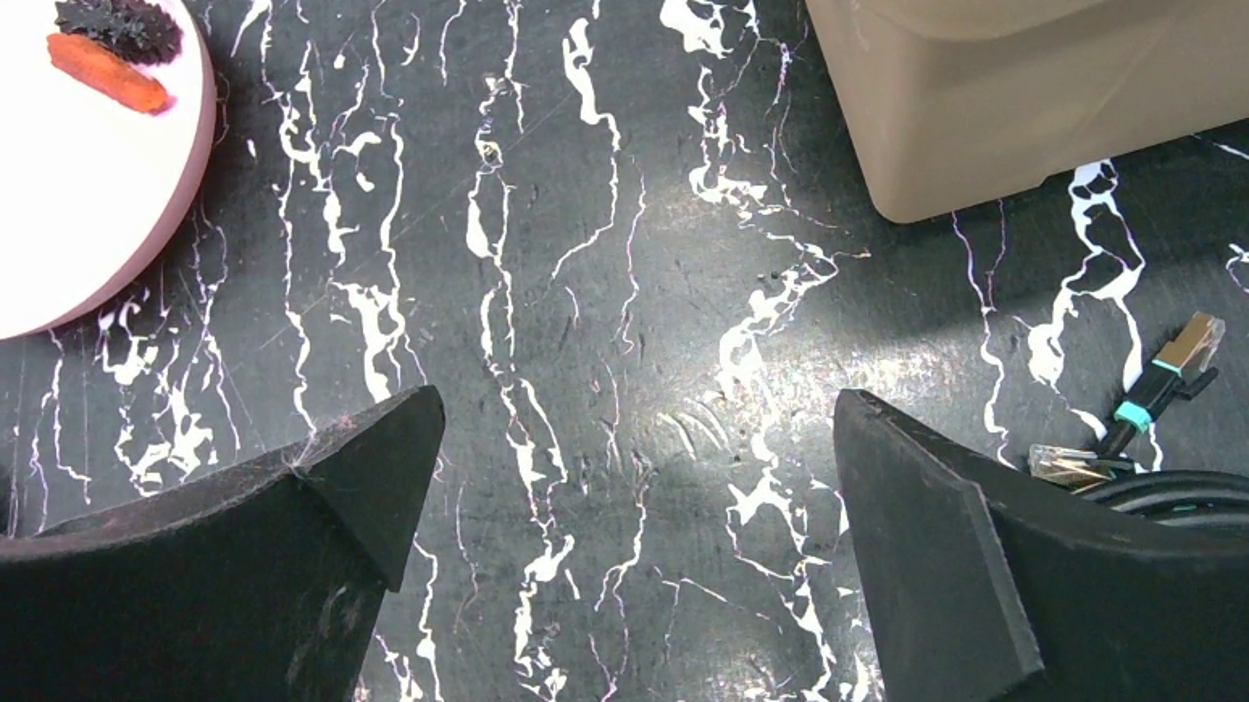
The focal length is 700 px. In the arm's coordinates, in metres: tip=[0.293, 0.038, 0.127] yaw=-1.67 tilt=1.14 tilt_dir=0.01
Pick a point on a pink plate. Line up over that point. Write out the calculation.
Pink plate: at (94, 168)
Where the gripper would land: (719, 445)
Offset right in the picture ≈ -0.312 m
Offset up in the picture ≈ 0.146 m
Picture right, in the arm's axes = (cos(yaw), sin(yaw)) = (cos(-1.67), sin(-1.67)) = (-0.099, -0.995)
Picture up, in the arm's axes = (-sin(yaw), cos(yaw)) = (0.995, -0.099)
Move = offset right × picture right + offset up × picture up = -0.312 × (-0.099, -0.995) + 0.146 × (0.995, -0.099) = (0.176, 0.296) m
Target = tip + move = (0.293, 0.038) + (0.176, 0.296) = (0.469, 0.334) m
Distance to move = √(0.176² + 0.296²) = 0.344 m
Lined up before moving (within 0.02 m)? 0.344 ≥ 0.02, so no
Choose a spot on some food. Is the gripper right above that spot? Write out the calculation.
Food: at (79, 57)
Where the gripper would land: (719, 445)
Offset right in the picture ≈ -0.296 m
Offset up in the picture ≈ 0.189 m
Picture right, in the arm's axes = (cos(yaw), sin(yaw)) = (cos(-1.67), sin(-1.67)) = (-0.099, -0.995)
Picture up, in the arm's axes = (-sin(yaw), cos(yaw)) = (0.995, -0.099)
Move = offset right × picture right + offset up × picture up = -0.296 × (-0.099, -0.995) + 0.189 × (0.995, -0.099) = (0.217, 0.276) m
Target = tip + move = (0.293, 0.038) + (0.217, 0.276) = (0.510, 0.314) m
Distance to move = √(0.217² + 0.276²) = 0.351 m
Lined up (within 0.02 m)? 0.351 ≥ 0.02, so no
